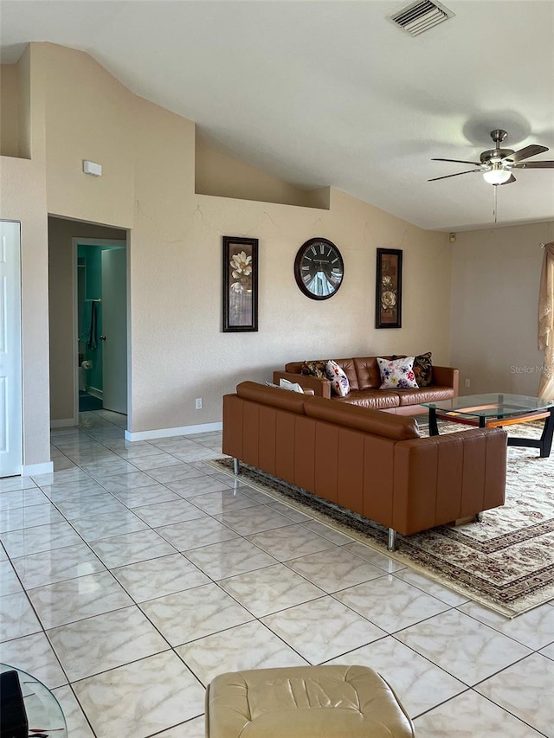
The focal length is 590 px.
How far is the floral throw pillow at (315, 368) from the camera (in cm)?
667.2
